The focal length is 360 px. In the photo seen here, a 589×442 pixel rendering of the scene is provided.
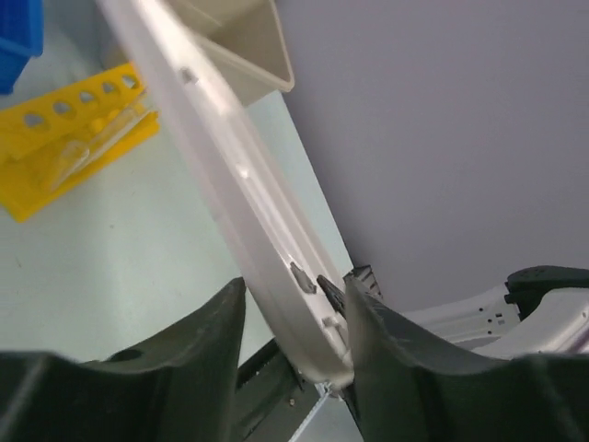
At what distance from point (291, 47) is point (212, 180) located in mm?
837

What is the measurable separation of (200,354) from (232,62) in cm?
51.5

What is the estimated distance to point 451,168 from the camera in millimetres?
768

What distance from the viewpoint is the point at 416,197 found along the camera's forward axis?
0.823 meters

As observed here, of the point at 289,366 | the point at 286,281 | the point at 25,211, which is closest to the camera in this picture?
the point at 286,281

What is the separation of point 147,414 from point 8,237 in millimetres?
415

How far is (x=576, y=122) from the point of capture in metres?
0.642

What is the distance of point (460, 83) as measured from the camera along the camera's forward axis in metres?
0.717

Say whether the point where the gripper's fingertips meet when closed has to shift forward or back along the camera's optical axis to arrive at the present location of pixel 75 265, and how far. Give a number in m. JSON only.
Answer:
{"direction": "forward", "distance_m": 0.250}

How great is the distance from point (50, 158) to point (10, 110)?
0.279ft

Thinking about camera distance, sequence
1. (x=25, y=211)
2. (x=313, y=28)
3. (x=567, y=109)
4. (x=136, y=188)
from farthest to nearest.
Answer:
(x=313, y=28), (x=567, y=109), (x=136, y=188), (x=25, y=211)

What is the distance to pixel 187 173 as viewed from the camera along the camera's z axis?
0.565 meters

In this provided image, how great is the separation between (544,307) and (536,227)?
36.9cm

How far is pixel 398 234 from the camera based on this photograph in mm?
867

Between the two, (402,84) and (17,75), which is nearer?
(17,75)

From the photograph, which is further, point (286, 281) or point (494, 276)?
point (494, 276)

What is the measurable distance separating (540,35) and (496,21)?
80 millimetres

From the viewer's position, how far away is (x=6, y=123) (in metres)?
0.311

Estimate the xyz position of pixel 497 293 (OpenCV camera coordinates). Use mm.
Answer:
(282, 98, 505)

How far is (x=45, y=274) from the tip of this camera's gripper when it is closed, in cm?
34.9

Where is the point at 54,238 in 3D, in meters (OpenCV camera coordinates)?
(-0.268, 0.017, 0.393)

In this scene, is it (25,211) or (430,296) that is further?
(430,296)

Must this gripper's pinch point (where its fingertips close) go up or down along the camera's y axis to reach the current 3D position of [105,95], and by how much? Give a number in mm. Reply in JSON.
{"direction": "up", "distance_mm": 160}

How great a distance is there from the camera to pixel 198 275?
1.712ft

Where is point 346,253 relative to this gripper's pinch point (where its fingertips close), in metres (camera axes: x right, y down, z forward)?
(0.119, 0.054, 0.714)

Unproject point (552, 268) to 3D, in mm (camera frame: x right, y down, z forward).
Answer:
(340, 59, 475)

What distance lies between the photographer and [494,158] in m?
0.721
